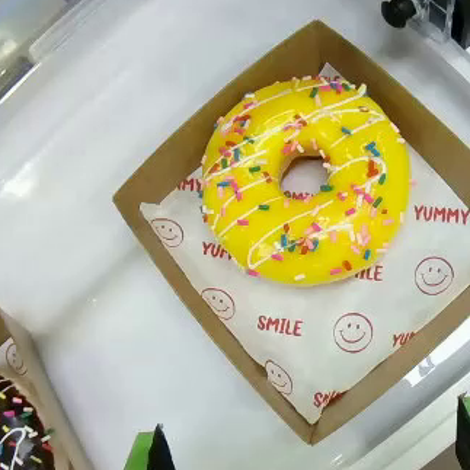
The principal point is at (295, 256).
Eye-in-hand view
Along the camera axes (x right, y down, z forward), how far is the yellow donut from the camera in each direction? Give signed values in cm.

(0.9, -0.6, 21.1)

